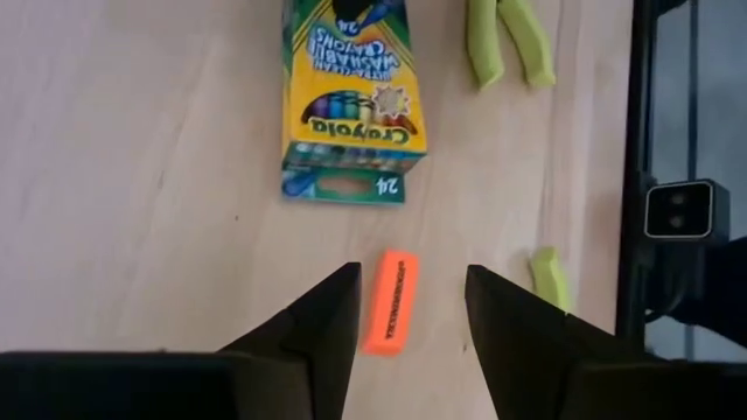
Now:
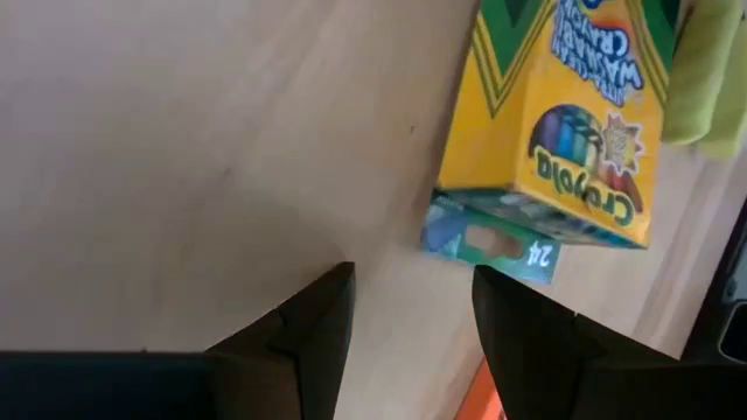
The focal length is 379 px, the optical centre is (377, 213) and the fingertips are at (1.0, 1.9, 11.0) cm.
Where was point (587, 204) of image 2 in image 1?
[366, 139]
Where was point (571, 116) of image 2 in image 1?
[339, 96]
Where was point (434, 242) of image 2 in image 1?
[292, 190]
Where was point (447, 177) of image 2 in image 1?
[284, 152]
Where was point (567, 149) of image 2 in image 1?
[341, 114]
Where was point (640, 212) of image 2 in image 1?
[415, 134]
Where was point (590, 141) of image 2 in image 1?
[361, 105]
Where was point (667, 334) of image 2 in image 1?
[586, 227]
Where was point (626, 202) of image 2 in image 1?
[402, 131]
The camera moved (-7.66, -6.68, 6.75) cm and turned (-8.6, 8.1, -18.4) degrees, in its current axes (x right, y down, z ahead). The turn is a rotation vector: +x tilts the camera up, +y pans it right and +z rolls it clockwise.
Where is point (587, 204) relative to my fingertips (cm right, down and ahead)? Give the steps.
Match in image 1: (366, 139)
Lens distortion: small
Corrected for the turn = (366, 139) rotated by (8.6, -8.1, 18.4) degrees = (346, 69)
Disparity in x = 346 − 587 = -241 px
Pixels from centre = 346 − 377 = -31 px
Depth = (focal length × move right − pixels from centre × move ahead) / disparity = (379 × (-7.66) − (-31) × 6.75) / (-241) = (-2903.14 − (-209.25)) / (-241) = -2693.89 / (-241) = 11.2 cm
Right of the camera = (x − centre x) × depth / focal length = (587 − 377) × 11.2 / 379 = 6.2 cm
Down from the camera = (y − centre y) × depth / focal length = (204 − 213) × 11.2 / 379 = -0.3 cm
Offset = (right, down, depth) − fingertips = (6.2, -0.3, 11.2) − (1.0, 1.9, 11.0) = (5.2, -2.2, 0.2) cm
Would closing now pinch that exact spot? no
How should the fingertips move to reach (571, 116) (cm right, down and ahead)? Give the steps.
Match in image 1: (339, 96)
Lens distortion: small
Corrected for the turn = (339, 96) rotated by (8.6, -8.1, 18.4) degrees = (333, 13)
Disparity in x = 333 − 571 = -238 px
Pixels from centre = 333 − 377 = -44 px
Depth = (focal length × move right − pixels from centre × move ahead) / disparity = (379 × (-7.66) − (-44) × 6.75) / (-238) = (-2903.14 − (-297)) / (-238) = -2606.14 / (-238) = 11.0 cm
Right of the camera = (x − centre x) × depth / focal length = (571 − 377) × 11.0 / 379 = 5.6 cm
Down from the camera = (y − centre y) × depth / focal length = (116 − 213) × 11.0 / 379 = -2.8 cm
Offset = (right, down, depth) − fingertips = (5.6, -2.8, 11.0) − (1.0, 1.9, 11.0) = (4.6, -4.7, 0.0) cm
Would closing now pinch that exact spot? no
